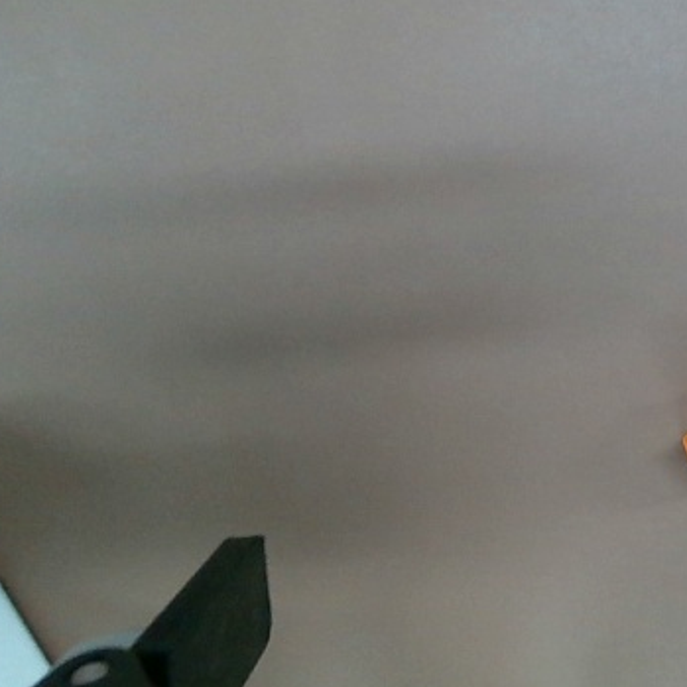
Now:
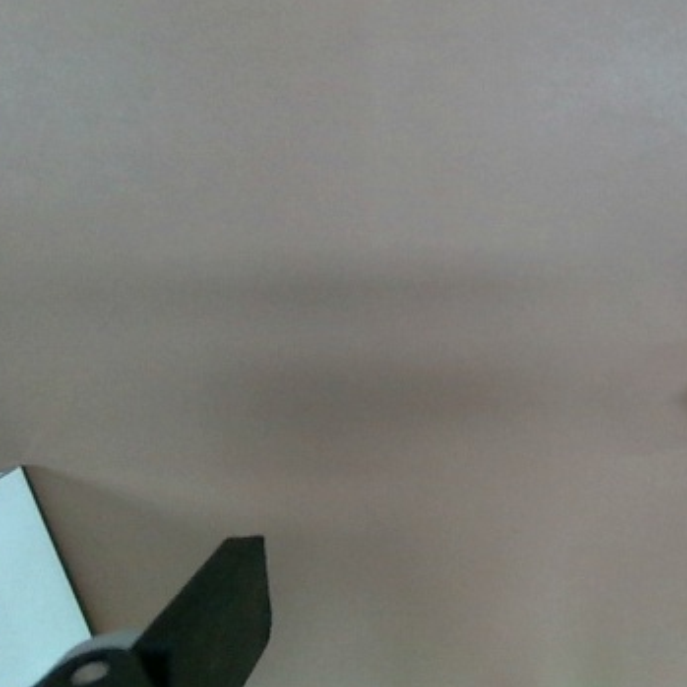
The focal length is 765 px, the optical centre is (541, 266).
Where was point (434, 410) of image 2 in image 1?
[412, 487]
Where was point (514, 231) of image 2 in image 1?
[478, 305]
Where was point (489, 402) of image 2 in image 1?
[467, 475]
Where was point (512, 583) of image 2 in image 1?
[507, 644]
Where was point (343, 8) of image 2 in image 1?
[274, 88]
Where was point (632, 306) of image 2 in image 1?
[607, 370]
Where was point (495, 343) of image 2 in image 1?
[468, 418]
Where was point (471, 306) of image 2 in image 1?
[440, 383]
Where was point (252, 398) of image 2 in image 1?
[226, 490]
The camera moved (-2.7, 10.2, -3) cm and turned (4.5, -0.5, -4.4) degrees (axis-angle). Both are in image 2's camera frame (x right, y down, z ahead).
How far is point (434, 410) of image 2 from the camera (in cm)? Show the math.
Match in image 1: (412, 487)
Lens distortion: small
Corrected for the turn = (412, 487) rotated by (-4.5, 0.5, 4.4) degrees = (396, 543)
Disparity in y = 543 - 410 = 133 px
Pixels from centre = 543 - 266 = 277 px
Depth = (focal length * move down - pixels from centre * move ahead) / disparity = (765 * 10.2 - 277 * (-3)) / 133 = (7803 - (-831)) / 133 = 8634 / 133 = 64.9 cm
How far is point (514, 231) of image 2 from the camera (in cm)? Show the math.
Match in image 1: (478, 305)
Lens distortion: small
Corrected for the turn = (478, 305) rotated by (-4.5, 0.5, 4.4) degrees = (479, 361)
Disparity in y = 361 - 231 = 130 px
Pixels from centre = 361 - 266 = 95 px
Depth = (focal length * move down - pixels from centre * move ahead) / disparity = (765 * 10.2 - 95 * (-3)) / 130 = (7803 - (-285)) / 130 = 8088 / 130 = 62.2 cm
